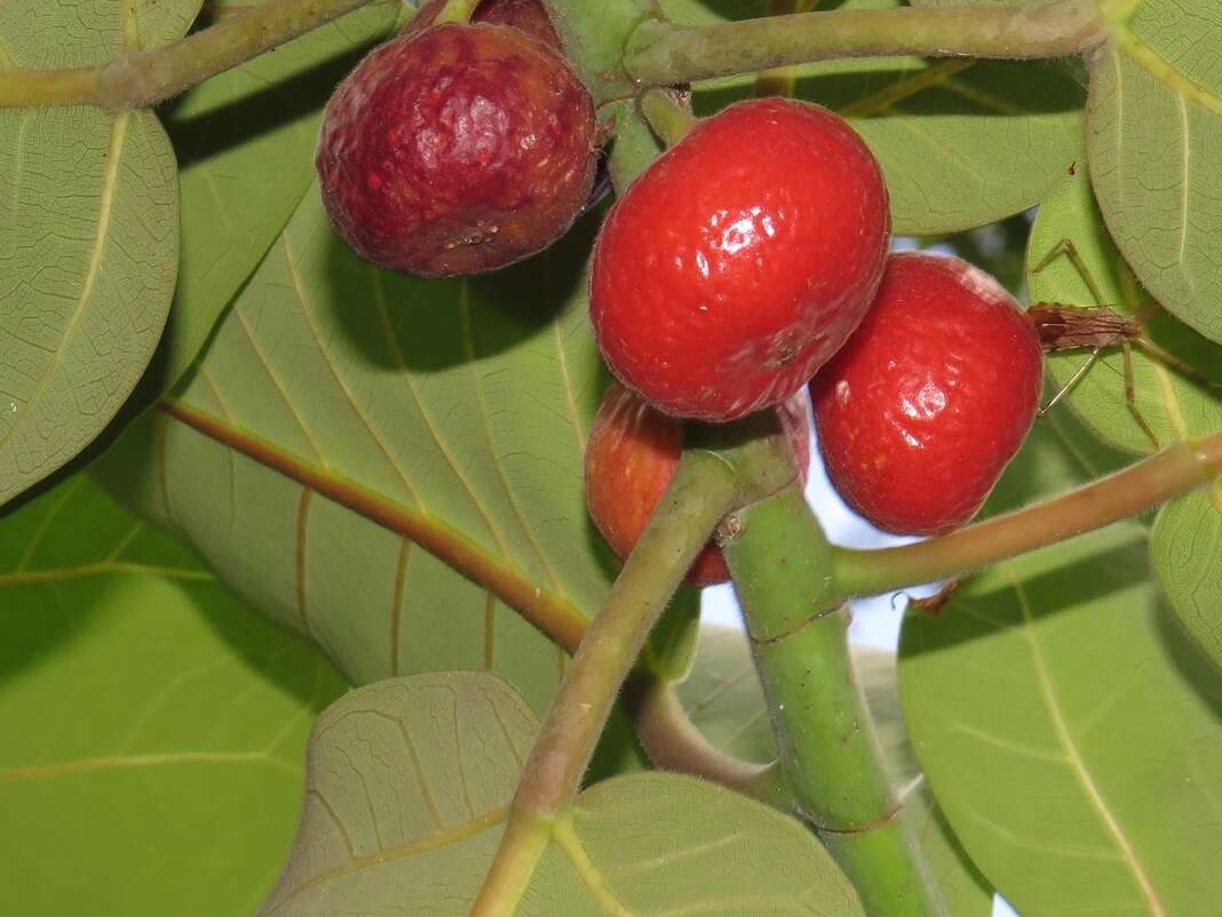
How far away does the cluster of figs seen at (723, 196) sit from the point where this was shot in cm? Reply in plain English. I'd say 20.2cm.
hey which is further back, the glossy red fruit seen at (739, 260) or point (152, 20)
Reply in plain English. That would be point (152, 20).
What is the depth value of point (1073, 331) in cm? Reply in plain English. 24.7cm, roughly.
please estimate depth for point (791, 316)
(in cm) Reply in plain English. The camera is 20.5cm from point (791, 316).
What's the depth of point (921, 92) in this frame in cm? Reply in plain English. Point (921, 92) sits about 25.8cm away.
